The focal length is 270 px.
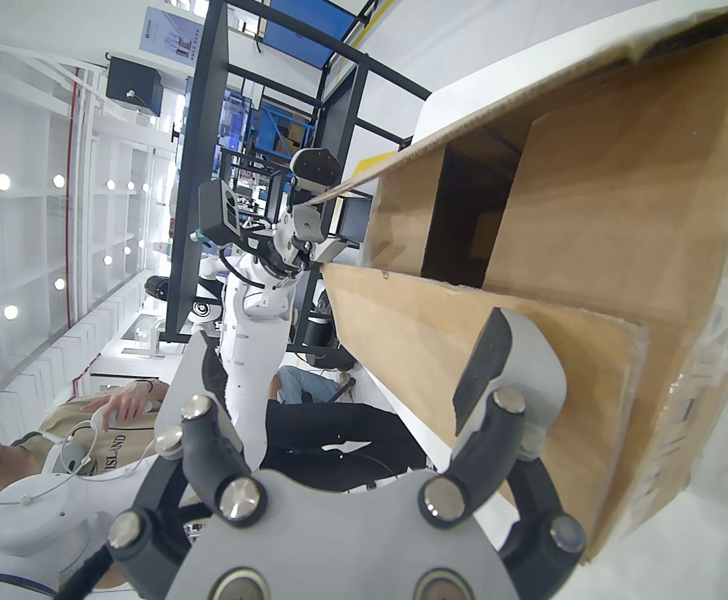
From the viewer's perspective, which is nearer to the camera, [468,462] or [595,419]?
[468,462]

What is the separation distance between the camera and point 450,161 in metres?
0.228

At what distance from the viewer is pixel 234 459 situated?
71 millimetres

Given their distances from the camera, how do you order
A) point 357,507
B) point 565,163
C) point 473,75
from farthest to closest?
point 473,75, point 565,163, point 357,507

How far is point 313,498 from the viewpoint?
61mm

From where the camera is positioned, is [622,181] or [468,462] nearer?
[468,462]

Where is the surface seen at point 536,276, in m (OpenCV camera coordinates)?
(0.100, -0.018, 0.146)

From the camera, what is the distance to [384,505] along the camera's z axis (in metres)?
0.060

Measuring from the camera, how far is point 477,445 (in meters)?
0.069

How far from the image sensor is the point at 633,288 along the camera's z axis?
0.107 metres

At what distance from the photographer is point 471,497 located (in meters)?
0.061

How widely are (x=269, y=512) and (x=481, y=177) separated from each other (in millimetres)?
294

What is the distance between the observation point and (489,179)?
256 mm

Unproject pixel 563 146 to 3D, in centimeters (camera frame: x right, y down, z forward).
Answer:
(11.7, -9.1, 14.1)

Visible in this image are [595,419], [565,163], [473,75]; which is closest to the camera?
[595,419]

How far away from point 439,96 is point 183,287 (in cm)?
75.3

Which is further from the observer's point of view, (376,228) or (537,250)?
(376,228)

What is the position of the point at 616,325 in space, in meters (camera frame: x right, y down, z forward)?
(0.083, 0.005, 0.082)

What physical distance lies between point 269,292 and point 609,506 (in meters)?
0.414

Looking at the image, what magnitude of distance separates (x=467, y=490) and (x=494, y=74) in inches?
21.64

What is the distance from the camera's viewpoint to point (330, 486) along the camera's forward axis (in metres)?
0.974

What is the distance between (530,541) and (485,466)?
0.025m

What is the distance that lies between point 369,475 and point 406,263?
103.9 centimetres
